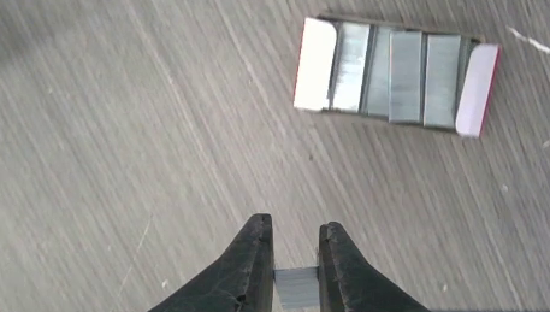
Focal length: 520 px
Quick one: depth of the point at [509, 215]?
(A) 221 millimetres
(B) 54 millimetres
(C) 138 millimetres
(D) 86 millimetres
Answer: A
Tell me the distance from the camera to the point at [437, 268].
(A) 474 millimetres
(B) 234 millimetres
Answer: B
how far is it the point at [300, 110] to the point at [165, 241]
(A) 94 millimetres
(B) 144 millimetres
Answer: A
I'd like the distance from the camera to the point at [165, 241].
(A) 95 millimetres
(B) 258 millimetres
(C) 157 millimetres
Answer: B
